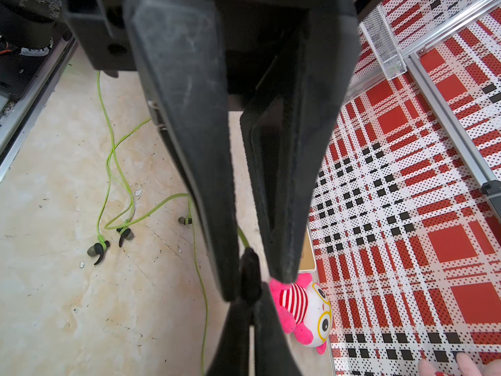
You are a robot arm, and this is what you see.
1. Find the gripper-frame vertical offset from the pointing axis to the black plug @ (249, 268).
Up 0.016 metres
